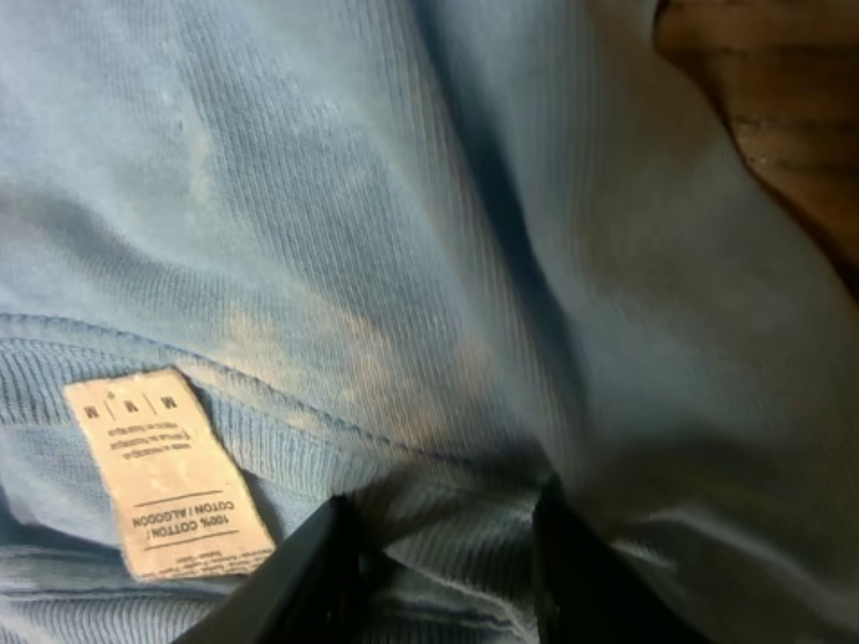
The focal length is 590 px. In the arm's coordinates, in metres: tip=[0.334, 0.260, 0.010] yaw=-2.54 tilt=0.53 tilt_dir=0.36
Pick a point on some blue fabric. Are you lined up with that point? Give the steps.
Blue fabric: pixel (394, 208)
Spot straight below the gripper: (441, 531)
Offset right in the image ≈ -0.006 m
Offset up in the image ≈ 0.051 m
Image right, in the arm's axes = (cos(yaw), sin(yaw)) = (cos(-2.54), sin(-2.54)) = (-0.824, -0.566)
Image up, in the arm's axes = (-sin(yaw), cos(yaw)) = (0.566, -0.824)
Move = offset right × image right + offset up × image up = -0.006 × (-0.824, -0.566) + 0.051 × (0.566, -0.824) = (0.034, -0.039) m
New position = tip + move = (0.334, 0.260) + (0.034, -0.039) = (0.368, 0.221) m
Length of the move = √(0.034² + (-0.039)²) = 0.052 m
Lined up (within 0.02 m)? 0.052 ≥ 0.02, so no
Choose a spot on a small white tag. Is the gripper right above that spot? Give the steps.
Small white tag: pixel (192, 533)
Spot straight below the gripper: (441, 531)
Offset right in the image ≈ -0.045 m
Offset up in the image ≈ -0.009 m
Image right, in the arm's axes = (cos(yaw), sin(yaw)) = (cos(-2.54), sin(-2.54)) = (-0.824, -0.566)
Image up, in the arm's axes = (-sin(yaw), cos(yaw)) = (0.566, -0.824)
Move = offset right × image right + offset up × image up = -0.045 × (-0.824, -0.566) + (-0.009) × (0.566, -0.824) = (0.032, 0.033) m
New position = tip + move = (0.334, 0.260) + (0.032, 0.033) = (0.366, 0.293) m
Length of the move = √(0.032² + 0.033²) = 0.046 m
Lined up (within 0.02 m)? 0.046 ≥ 0.02, so no
